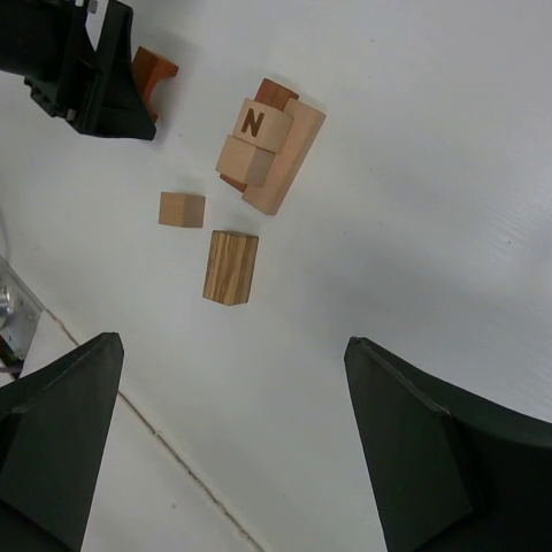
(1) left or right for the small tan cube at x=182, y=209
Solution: Left, that's it.
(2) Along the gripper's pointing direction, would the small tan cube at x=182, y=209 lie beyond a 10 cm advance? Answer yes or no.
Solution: yes
